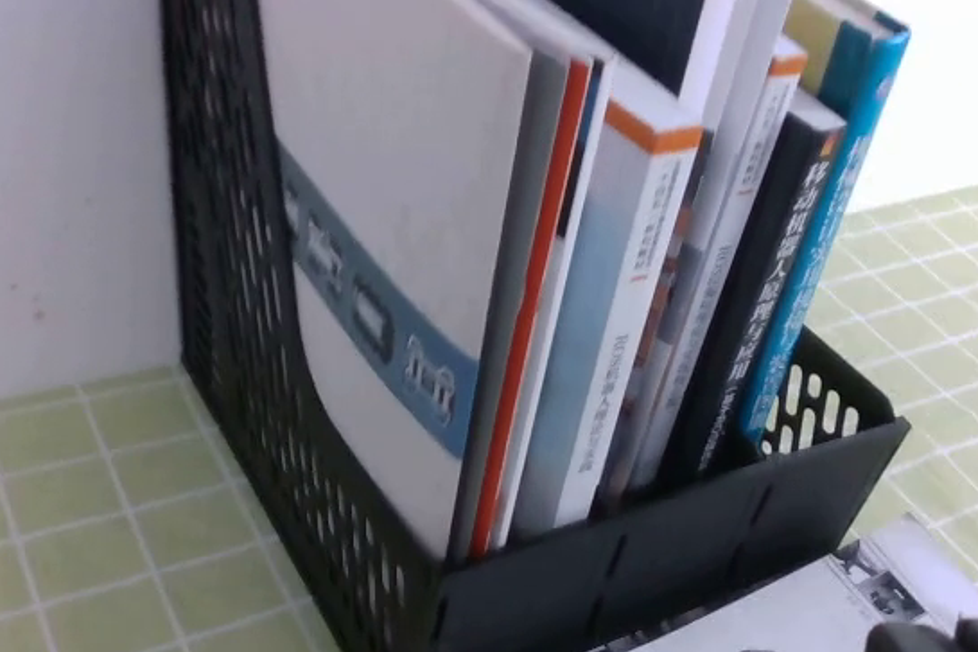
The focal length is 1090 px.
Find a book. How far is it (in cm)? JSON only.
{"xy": [788, 196], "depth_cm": 39.4}
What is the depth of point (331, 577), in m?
0.488
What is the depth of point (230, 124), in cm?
43.9
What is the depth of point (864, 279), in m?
0.823
